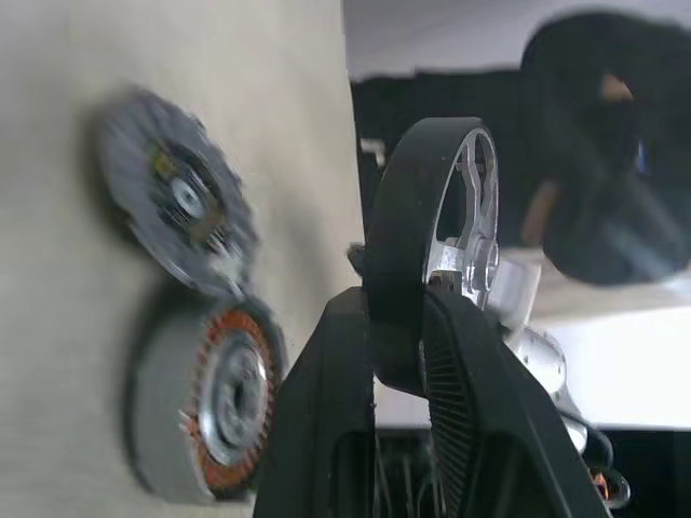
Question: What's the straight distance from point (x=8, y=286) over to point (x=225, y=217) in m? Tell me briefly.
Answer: Roughly 0.103 meters in a straight line.

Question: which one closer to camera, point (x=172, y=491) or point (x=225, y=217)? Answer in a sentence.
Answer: The closer one is point (x=172, y=491).

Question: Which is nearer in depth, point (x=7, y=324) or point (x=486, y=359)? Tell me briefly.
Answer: Point (x=486, y=359), it seems.

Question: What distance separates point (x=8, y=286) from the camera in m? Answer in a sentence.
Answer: It's about 0.121 meters away.

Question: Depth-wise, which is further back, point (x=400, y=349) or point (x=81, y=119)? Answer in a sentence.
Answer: I'd go with point (x=81, y=119).

